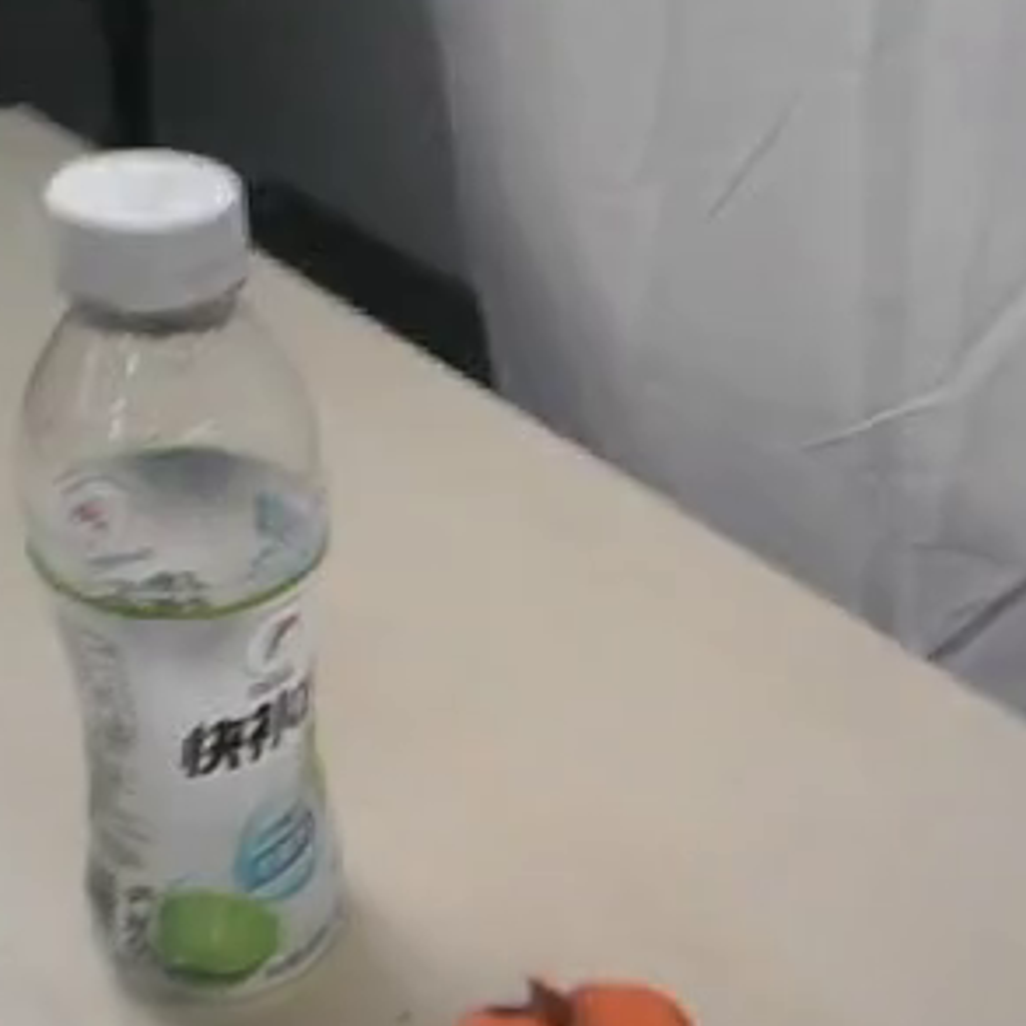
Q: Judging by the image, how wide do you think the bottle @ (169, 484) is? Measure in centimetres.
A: 5.7 centimetres
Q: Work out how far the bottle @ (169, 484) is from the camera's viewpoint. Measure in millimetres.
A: 354 millimetres
